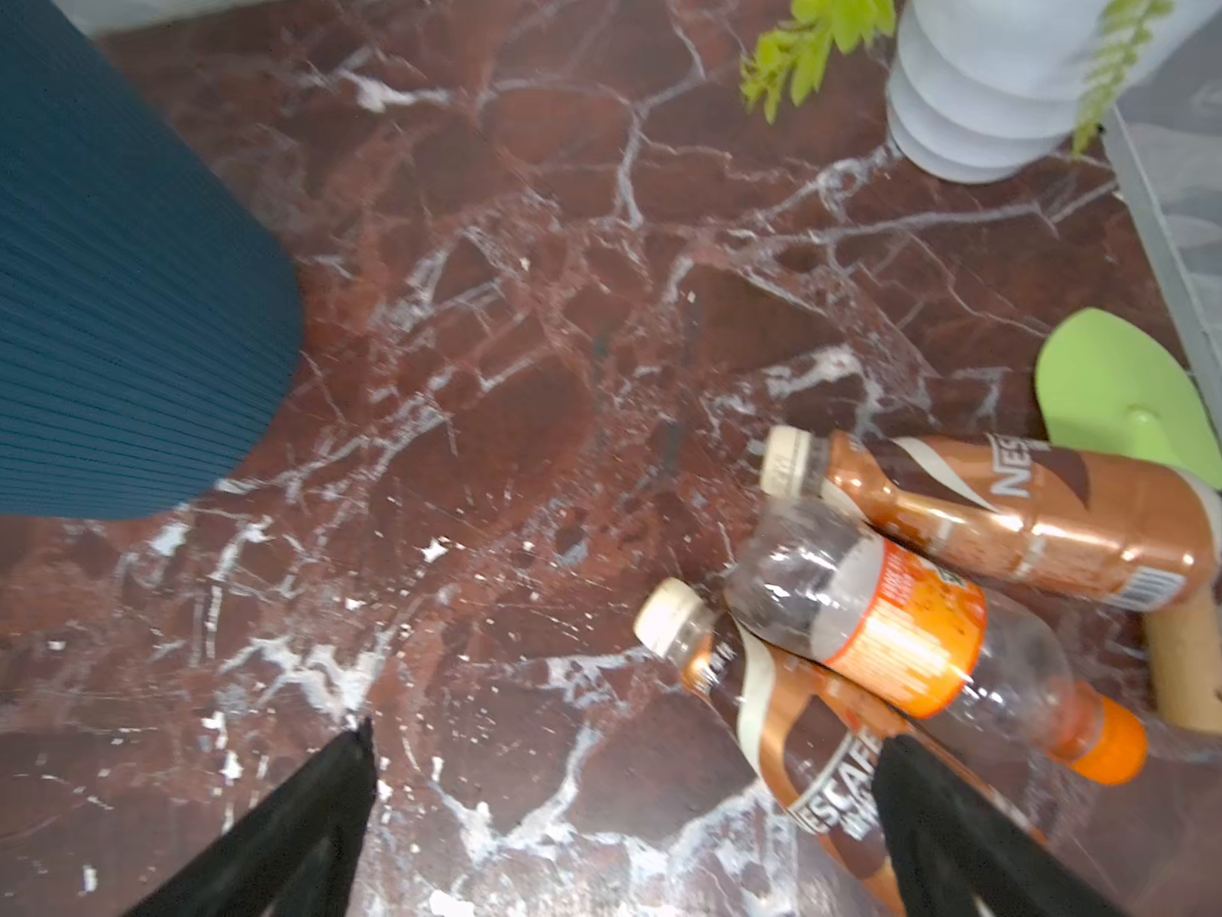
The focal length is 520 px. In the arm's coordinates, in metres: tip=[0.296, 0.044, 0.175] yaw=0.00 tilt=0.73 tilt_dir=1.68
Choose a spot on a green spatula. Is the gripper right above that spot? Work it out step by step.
Green spatula: pixel (1117, 393)
Where the gripper would land: (654, 665)
Gap right in the picture ~ 0.233 m
Gap up in the picture ~ 0.126 m
Picture right, in the arm's axes = (cos(yaw), sin(yaw)) = (cos(0.00), sin(0.00)) = (1.000, 0.000)
Picture up, in the arm's axes = (-sin(yaw), cos(yaw)) = (0.000, 1.000)
Move = gap right * picture right + gap up * picture up = 0.233 * (1.000, 0.000) + 0.126 * (0.000, 1.000) = (0.233, 0.126) m
New position = tip + move = (0.296, 0.044) + (0.233, 0.126) = (0.529, 0.170) m
Length of the move = sqrt(0.233**2 + 0.126**2) = 0.265 m
Lined up (within 0.02 m)? 0.265 >= 0.02, so no
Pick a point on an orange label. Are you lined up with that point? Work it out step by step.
Orange label: pixel (908, 654)
Where the gripper would land: (654, 665)
Gap right in the picture ~ 0.098 m
Gap up in the picture ~ 0.011 m
Picture right, in the arm's axes = (cos(yaw), sin(yaw)) = (cos(0.00), sin(0.00)) = (1.000, 0.000)
Picture up, in the arm's axes = (-sin(yaw), cos(yaw)) = (0.000, 1.000)
Move = gap right * picture right + gap up * picture up = 0.098 * (1.000, 0.000) + 0.011 * (0.000, 1.000) = (0.098, 0.011) m
New position = tip + move = (0.296, 0.044) + (0.098, 0.011) = (0.394, 0.055) m
Length of the move = sqrt(0.098**2 + 0.011**2) = 0.099 m
Lined up (within 0.02 m)? 0.099 >= 0.02, so no
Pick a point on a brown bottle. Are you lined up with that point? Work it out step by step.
Brown bottle: pixel (1097, 526)
Where the gripper would land: (654, 665)
Gap right in the picture ~ 0.172 m
Gap up in the picture ~ 0.056 m
Picture right, in the arm's axes = (cos(yaw), sin(yaw)) = (cos(0.00), sin(0.00)) = (1.000, 0.000)
Picture up, in the arm's axes = (-sin(yaw), cos(yaw)) = (0.000, 1.000)
Move = gap right * picture right + gap up * picture up = 0.172 * (1.000, 0.000) + 0.056 * (0.000, 1.000) = (0.172, 0.056) m
New position = tip + move = (0.296, 0.044) + (0.172, 0.056) = (0.468, 0.100) m
Length of the move = sqrt(0.172**2 + 0.056**2) = 0.181 m
Lined up (within 0.02 m)? 0.181 >= 0.02, so no
